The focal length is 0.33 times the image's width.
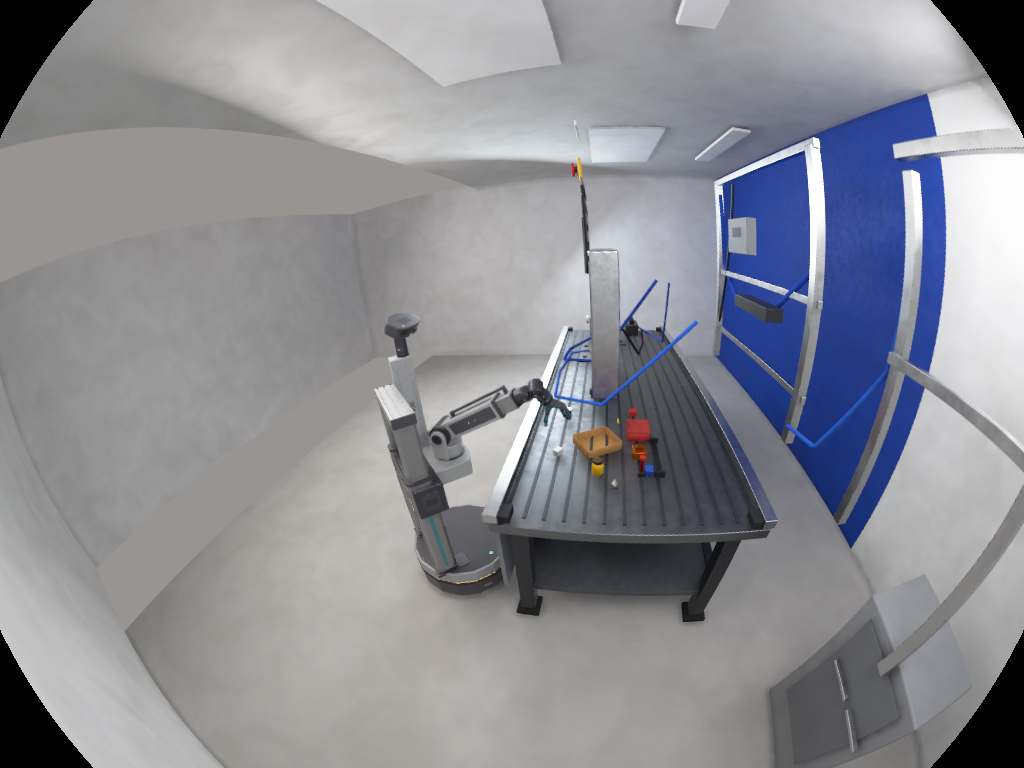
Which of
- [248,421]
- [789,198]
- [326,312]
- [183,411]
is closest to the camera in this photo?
[789,198]

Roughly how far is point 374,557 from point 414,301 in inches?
193.60

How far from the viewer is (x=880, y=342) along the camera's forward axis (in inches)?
51.26

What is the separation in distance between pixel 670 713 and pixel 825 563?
4.886 feet

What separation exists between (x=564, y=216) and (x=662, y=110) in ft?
10.07

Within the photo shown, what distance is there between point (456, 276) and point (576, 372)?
380.5 cm

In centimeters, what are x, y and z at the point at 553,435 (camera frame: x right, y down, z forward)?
(22.7, 28.2, 185.0)

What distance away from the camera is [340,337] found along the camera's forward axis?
18.614 ft

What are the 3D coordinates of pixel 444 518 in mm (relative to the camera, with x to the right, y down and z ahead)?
(-446, 889, 2115)

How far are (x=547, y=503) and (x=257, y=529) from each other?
267.4 cm

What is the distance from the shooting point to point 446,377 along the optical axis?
5262mm

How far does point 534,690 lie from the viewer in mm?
1194

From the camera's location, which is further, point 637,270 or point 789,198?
point 637,270

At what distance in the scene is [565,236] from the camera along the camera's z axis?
4990 millimetres

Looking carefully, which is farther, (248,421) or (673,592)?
(248,421)

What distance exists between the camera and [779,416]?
285.6 cm

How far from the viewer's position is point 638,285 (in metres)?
5.01

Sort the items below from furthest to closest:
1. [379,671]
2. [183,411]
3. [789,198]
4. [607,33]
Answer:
[183,411]
[789,198]
[379,671]
[607,33]

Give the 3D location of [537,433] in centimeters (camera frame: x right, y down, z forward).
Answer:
(14.2, 27.5, 188.6)

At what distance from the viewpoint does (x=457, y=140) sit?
8.409 feet

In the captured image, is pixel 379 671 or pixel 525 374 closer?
pixel 379 671

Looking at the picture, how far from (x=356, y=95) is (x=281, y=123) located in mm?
540

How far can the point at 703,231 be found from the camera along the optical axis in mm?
4383
